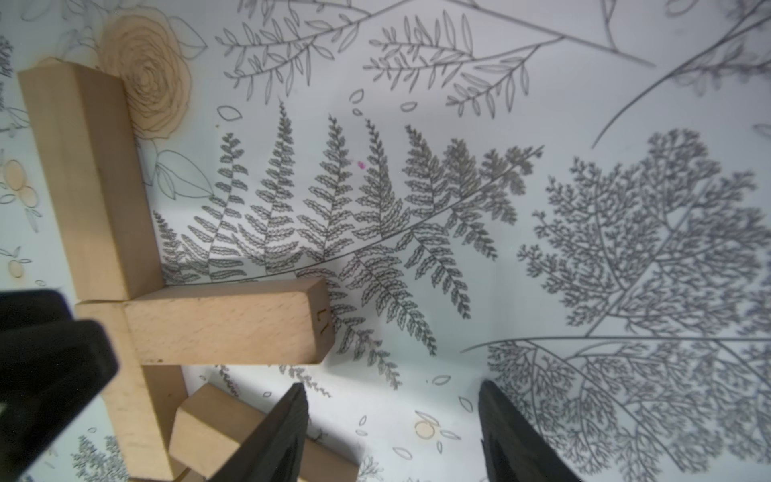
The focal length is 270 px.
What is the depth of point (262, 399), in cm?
11.6
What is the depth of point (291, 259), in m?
0.101
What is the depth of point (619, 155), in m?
0.077
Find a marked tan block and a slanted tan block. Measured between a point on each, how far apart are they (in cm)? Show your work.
Marked tan block: pixel (73, 97), depth ≈ 8.8 cm
Slanted tan block: pixel (253, 322), depth ≈ 9.1 cm
Gap in the image plane ≈ 8.9 cm
Depth gap = 9.1 − 8.8 = 0.3 cm
Straight-line distance = √(gap in the image plane² + depth gap²) = √(8.9² + 0.3²) = 8.9 cm
